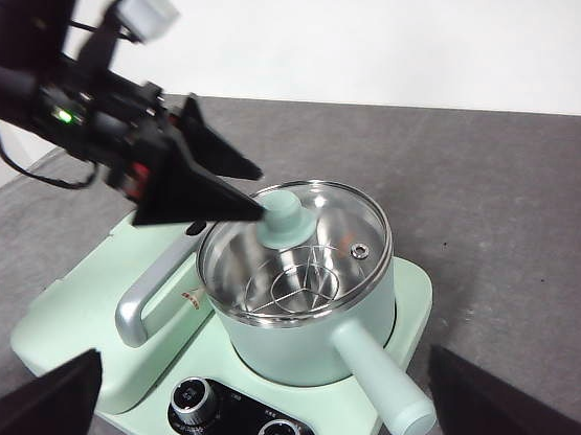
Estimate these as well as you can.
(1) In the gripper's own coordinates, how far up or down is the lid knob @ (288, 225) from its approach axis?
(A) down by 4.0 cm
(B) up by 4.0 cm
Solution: A
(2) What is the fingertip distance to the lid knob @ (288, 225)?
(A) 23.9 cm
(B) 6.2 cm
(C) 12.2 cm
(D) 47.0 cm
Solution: A
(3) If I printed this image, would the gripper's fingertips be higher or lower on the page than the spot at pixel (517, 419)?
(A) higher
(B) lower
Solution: A
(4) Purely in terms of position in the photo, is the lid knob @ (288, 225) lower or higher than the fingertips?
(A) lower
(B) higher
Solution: B
